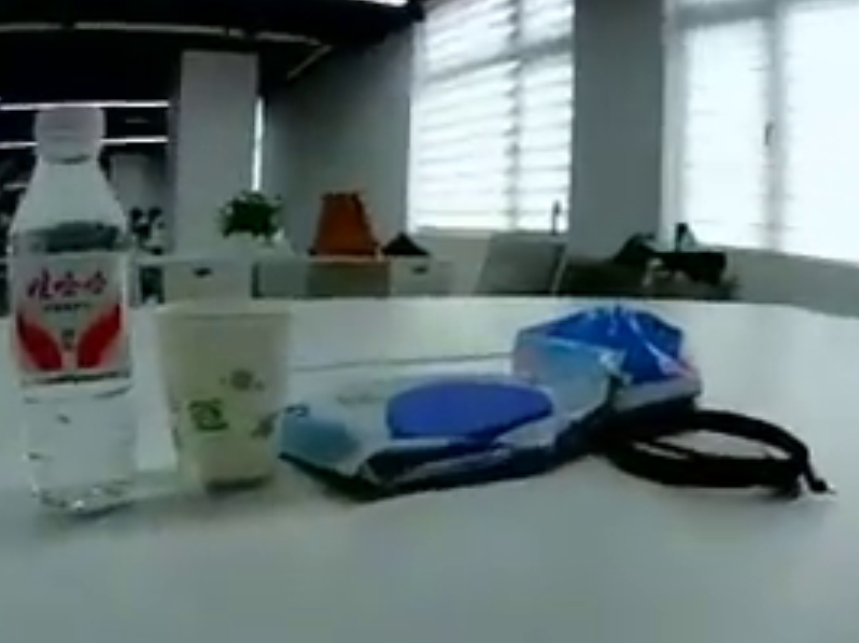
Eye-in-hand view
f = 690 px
To slide the paper cup away from the centre of the photo, which side of it should I push, right or left?
=> Right
Sweeping your eyes across this photo in one direction, from which side, left or right, should you start so that the bottle at (66, 250) is seen before the paper cup?
=> Left
Were the photo printed and hung upside down on a wall, which of the paper cup or the bottle at (66, 250) would be seen nearer the ceiling?
=> The paper cup
